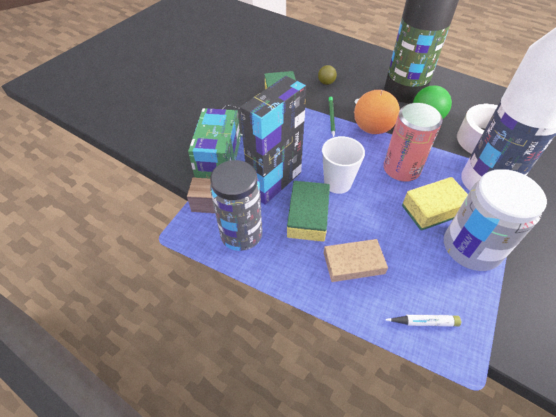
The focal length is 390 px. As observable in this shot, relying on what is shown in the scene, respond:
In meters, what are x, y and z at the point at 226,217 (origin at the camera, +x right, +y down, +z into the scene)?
(-0.068, 0.012, 0.521)

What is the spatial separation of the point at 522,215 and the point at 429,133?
0.600 feet

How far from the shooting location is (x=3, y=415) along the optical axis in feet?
3.52

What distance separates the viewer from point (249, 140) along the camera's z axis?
1.818ft

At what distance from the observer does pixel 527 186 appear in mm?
494

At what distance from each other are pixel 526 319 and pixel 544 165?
1.061 ft

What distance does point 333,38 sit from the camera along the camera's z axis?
97.2 centimetres

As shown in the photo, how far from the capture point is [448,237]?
1.888 ft

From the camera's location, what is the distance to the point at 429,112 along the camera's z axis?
23.69 inches

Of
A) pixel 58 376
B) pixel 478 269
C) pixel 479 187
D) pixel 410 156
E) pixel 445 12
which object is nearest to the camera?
pixel 58 376

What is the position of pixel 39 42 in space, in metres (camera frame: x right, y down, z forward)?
(-1.394, -0.968, 2.270)

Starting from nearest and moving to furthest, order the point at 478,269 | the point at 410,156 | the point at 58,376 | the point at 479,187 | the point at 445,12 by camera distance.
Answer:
the point at 58,376 < the point at 479,187 < the point at 478,269 < the point at 410,156 < the point at 445,12

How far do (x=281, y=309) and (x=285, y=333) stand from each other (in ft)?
0.26

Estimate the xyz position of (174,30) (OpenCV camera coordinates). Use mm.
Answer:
(-265, -456, 997)

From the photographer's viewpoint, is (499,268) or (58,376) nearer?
(58,376)

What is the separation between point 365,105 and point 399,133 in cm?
12.1

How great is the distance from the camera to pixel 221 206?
1.663ft

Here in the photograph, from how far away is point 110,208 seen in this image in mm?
1514

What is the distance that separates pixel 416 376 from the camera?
1132mm

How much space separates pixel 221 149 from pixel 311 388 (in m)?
0.80

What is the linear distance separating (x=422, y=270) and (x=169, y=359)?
879 millimetres

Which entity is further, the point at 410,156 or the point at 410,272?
the point at 410,156
